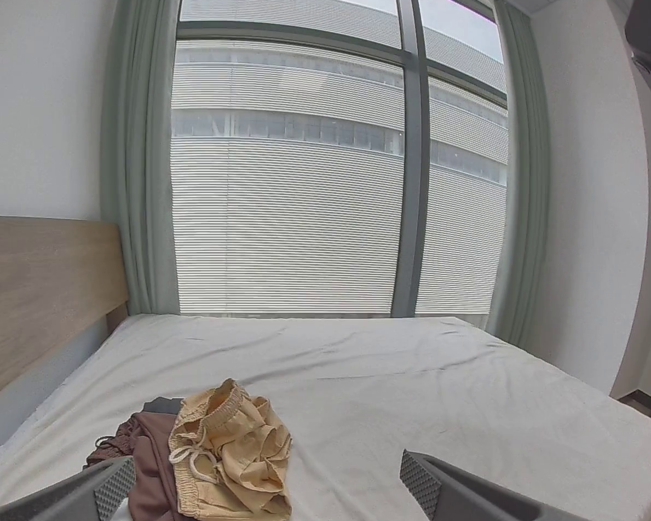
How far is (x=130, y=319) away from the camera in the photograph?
1122mm

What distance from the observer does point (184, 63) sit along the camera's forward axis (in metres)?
1.359

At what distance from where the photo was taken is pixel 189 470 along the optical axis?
320 mm

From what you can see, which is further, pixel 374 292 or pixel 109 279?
pixel 374 292

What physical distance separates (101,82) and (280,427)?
166.3 centimetres

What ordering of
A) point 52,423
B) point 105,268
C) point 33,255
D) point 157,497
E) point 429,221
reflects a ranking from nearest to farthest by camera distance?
point 157,497
point 52,423
point 33,255
point 105,268
point 429,221

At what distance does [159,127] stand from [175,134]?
0.218 m

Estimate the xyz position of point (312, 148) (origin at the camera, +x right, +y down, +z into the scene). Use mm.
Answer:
(-59, -645, 1619)

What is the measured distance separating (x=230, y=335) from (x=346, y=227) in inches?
37.36

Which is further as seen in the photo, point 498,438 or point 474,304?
point 474,304

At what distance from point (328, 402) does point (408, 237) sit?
4.289 feet

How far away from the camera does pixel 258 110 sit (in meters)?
1.508

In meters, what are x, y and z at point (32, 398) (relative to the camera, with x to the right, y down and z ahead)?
(-0.740, 0.324, 0.416)

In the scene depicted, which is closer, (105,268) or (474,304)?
(105,268)

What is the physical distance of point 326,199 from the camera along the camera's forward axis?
5.463 feet

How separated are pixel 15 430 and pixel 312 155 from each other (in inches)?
68.83

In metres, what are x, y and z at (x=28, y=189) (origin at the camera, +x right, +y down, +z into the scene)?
(-0.866, -0.271, 0.564)

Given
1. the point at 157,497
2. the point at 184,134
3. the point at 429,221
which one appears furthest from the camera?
the point at 429,221

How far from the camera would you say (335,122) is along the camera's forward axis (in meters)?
1.655

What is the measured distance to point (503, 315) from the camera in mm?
1872

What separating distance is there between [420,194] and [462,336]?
836 mm

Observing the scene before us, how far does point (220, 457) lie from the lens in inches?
14.29

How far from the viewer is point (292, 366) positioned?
879mm
